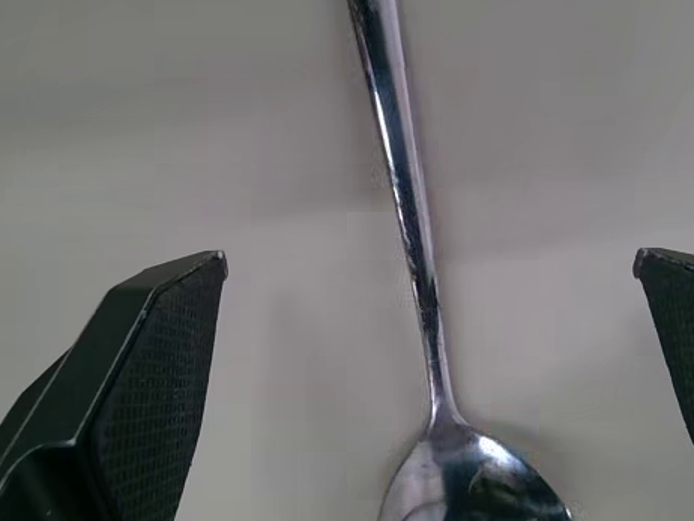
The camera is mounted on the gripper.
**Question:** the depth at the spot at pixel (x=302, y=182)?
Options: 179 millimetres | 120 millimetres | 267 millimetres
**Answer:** 120 millimetres

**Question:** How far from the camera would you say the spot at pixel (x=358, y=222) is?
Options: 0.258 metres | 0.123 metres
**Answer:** 0.123 metres

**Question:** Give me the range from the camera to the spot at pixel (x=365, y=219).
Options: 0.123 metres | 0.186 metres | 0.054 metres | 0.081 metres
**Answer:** 0.123 metres

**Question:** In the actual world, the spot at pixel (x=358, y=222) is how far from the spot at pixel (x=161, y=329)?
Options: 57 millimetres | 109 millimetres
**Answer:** 57 millimetres

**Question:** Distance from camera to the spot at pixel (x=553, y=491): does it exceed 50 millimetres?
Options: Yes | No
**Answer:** Yes

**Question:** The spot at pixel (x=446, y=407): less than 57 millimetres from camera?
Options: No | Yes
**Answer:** No

